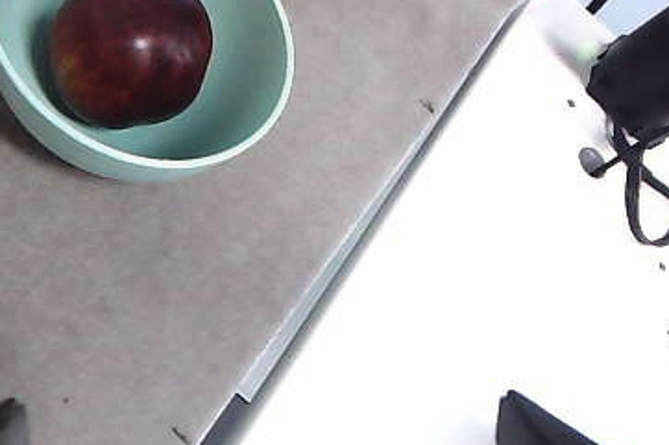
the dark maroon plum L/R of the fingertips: left
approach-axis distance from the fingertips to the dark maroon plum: 20.7 cm
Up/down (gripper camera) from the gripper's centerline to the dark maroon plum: up
